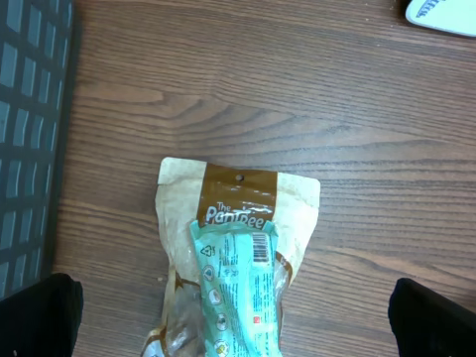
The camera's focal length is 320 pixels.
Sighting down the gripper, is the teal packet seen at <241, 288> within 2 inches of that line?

no

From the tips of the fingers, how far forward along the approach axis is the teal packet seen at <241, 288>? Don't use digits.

five inches

